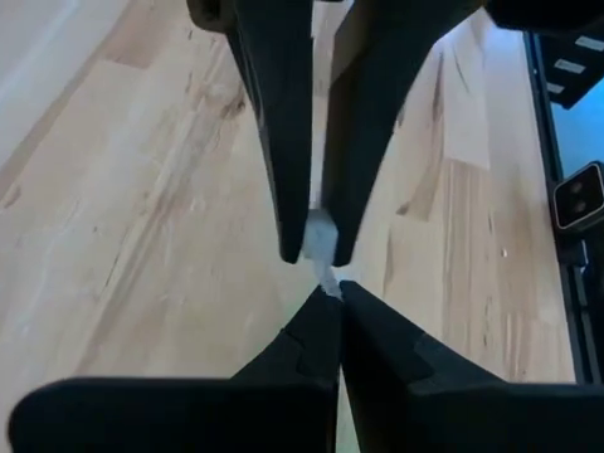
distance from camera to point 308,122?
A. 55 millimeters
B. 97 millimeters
B
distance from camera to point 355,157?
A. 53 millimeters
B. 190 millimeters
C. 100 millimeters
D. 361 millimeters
C
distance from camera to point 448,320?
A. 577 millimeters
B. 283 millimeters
B
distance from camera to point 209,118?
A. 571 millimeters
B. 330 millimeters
B
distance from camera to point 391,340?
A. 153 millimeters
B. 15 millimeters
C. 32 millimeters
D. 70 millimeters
D
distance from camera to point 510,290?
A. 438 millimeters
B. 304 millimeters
B
